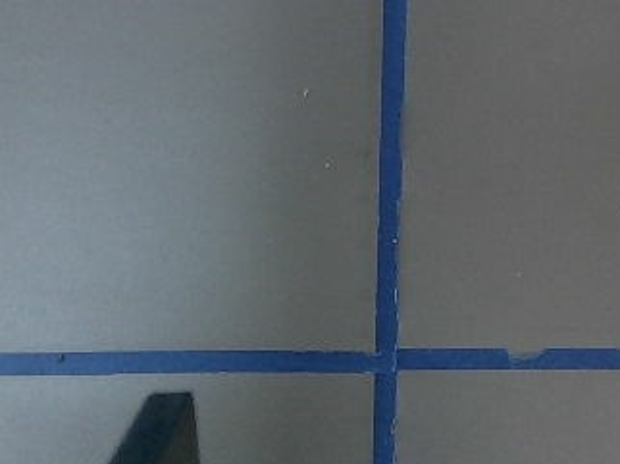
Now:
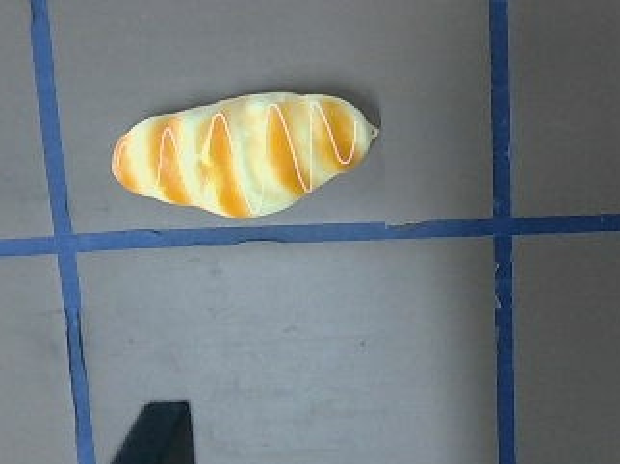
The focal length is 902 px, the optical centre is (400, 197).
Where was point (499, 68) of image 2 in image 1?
out of view
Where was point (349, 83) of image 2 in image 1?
out of view
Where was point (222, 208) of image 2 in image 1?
out of view
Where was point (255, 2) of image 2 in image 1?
out of view
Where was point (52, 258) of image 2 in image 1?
out of view
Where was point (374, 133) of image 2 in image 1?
out of view
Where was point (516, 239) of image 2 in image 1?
out of view
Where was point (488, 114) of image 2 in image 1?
out of view
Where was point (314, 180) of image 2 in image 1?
out of view
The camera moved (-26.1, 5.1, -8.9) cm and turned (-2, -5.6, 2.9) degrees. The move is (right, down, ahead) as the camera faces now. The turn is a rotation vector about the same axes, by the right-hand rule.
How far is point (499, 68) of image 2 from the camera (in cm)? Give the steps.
Match in image 1: out of view, so can't triangulate
Estimated depth ≈ 47.8 cm
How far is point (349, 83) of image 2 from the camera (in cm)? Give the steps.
Match in image 1: out of view, so can't triangulate
Estimated depth ≈ 47.9 cm
